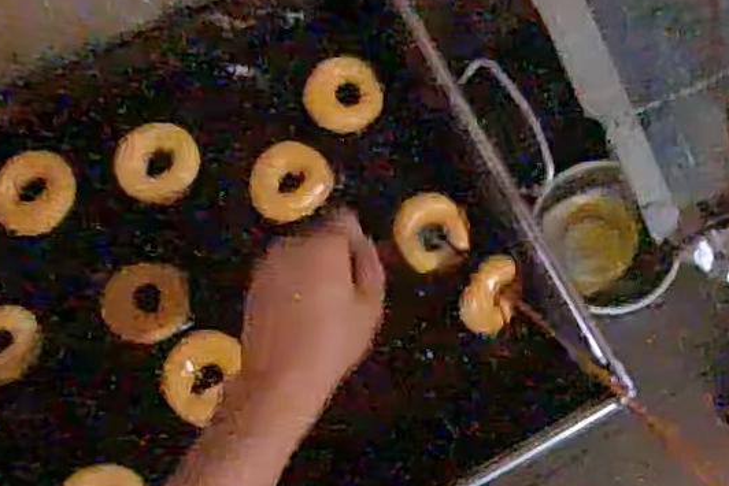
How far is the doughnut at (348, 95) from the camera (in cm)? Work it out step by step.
Edges: (303, 95), (384, 95)
True span ≈ 7.7 cm
Span in the image = 384 − 303 = 81 px
Focal length ≈ 840 px
Depth = focal length × true span ÷ span in the image = 840 × 7.7 ÷ 81 = 79.9 cm
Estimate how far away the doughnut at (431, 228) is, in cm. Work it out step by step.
Edges: (431, 192), (431, 274)
True span ≈ 7.4 cm
Span in the image = 274 − 192 = 82 px
Depth = focal length × true span ÷ span in the image = 840 × 7.4 ÷ 82 = 75.8 cm
